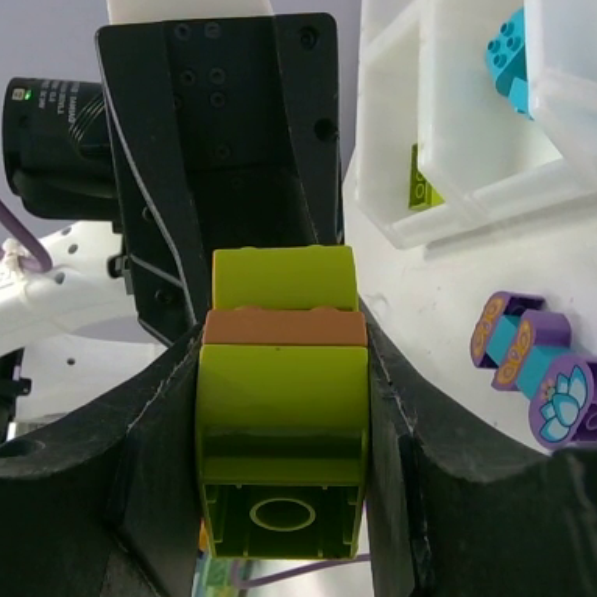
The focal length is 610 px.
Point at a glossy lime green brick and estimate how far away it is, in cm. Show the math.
Position in the image: (296, 278)
Opposite edges: (214, 279), (354, 279)
Size in pixels = 354 − 214 = 140 px
Actual size ≈ 3.2 cm
Distance from the camera = focal length × actual size / size in pixels = 610 × 3.2 / 140 = 13.9 cm
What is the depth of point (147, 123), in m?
0.18
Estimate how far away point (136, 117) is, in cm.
18.5
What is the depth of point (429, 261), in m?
0.58
